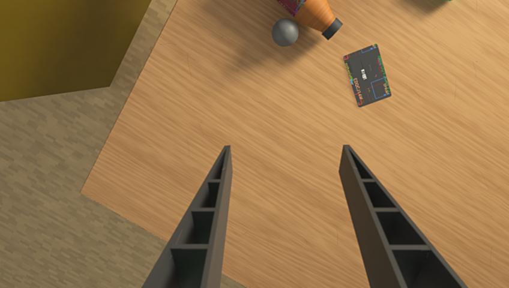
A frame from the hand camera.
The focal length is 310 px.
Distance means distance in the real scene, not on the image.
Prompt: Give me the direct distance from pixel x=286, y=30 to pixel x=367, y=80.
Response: 153 mm

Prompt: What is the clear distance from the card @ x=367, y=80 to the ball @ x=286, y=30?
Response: 80 mm

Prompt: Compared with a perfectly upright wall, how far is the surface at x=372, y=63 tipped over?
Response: 90°

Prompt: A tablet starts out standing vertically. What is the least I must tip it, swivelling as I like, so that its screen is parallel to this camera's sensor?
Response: 75°

